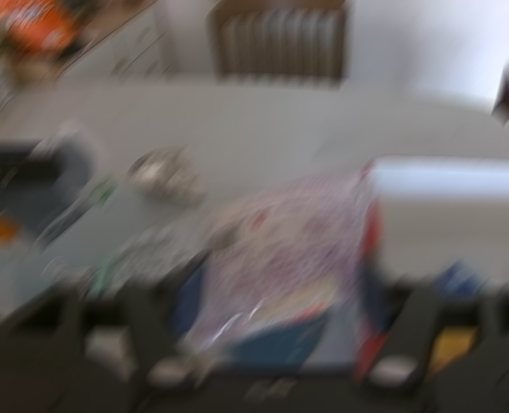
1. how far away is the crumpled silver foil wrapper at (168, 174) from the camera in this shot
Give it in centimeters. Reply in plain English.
It's about 45.3cm away.
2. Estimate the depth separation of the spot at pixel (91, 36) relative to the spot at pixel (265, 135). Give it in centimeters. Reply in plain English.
Close to 33.8cm.
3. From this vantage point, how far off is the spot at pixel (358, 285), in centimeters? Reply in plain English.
Close to 11.9cm.
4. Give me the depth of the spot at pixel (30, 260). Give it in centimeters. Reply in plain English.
Estimated at 41.4cm.
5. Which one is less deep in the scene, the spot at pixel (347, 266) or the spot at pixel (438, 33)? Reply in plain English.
Looks like the spot at pixel (347, 266).
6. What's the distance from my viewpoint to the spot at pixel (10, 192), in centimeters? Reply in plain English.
It's 20.0cm away.
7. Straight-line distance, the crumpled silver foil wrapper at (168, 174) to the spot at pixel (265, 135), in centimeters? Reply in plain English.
Roughly 16.7cm.
